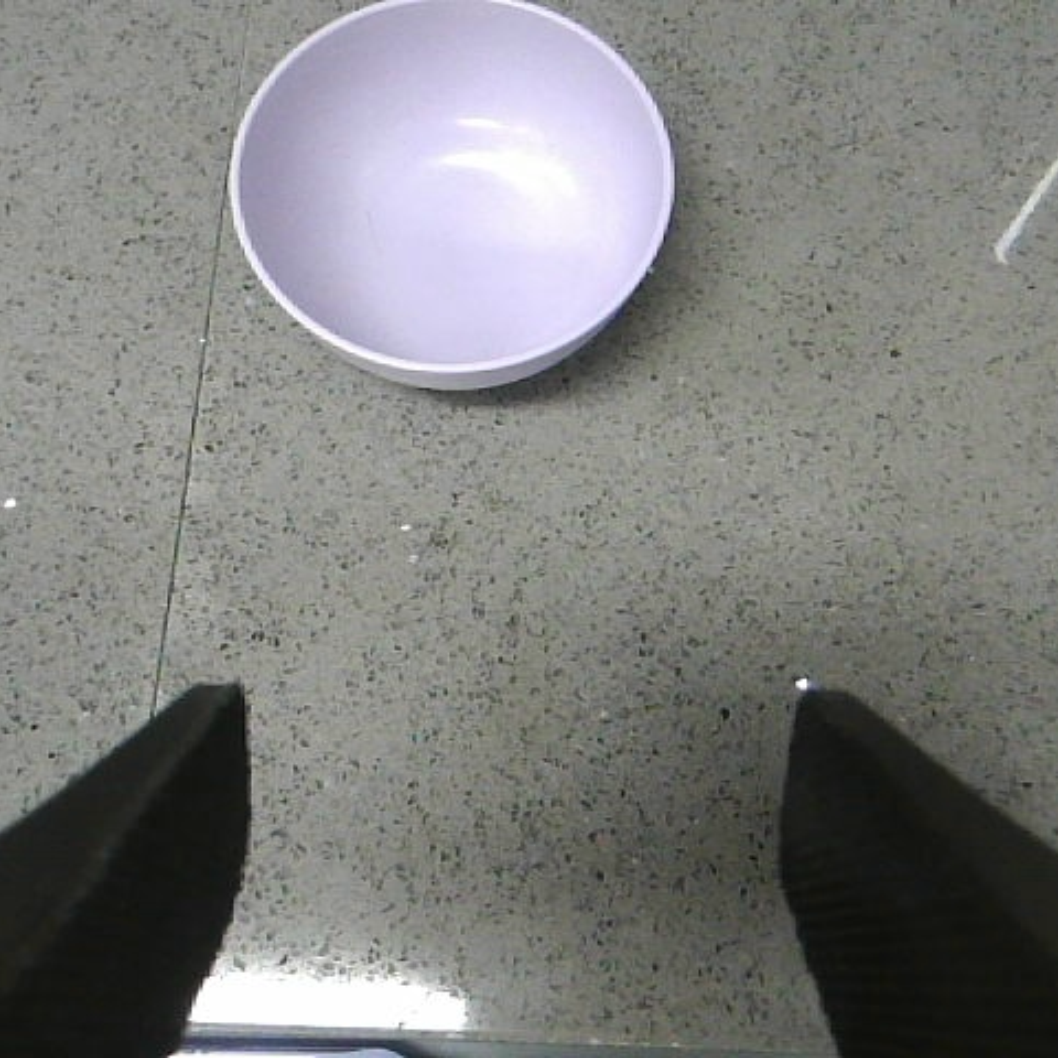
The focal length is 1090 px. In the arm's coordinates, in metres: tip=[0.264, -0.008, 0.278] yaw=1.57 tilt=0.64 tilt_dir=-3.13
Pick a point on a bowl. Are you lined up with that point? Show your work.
Bowl: pixel (450, 190)
Where the gripper would land if lowered vertically: (520, 785)
Gap right in the image ≈ -0.027 m
Gap up in the image ≈ 0.200 m
Image right, in the arm's axes = (cos(yaw), sin(yaw)) = (cos(1.57), sin(1.57)) = (0.001, 1.000)
Image up, in the arm's axes = (-sin(yaw), cos(yaw)) = (-1.000, 0.001)
Move = gap right × image right + gap up × image up = -0.027 × (0.001, 1.000) + 0.200 × (-1.000, 0.001) = (-0.200, -0.027) m
New position = tip + move = (0.264, -0.008) + (-0.200, -0.027) = (0.064, -0.035) m
Length of the move = √((-0.200)² + (-0.027)²) = 0.202 m
Lined up (within 0.02 m)? 0.202 ≥ 0.02, so no
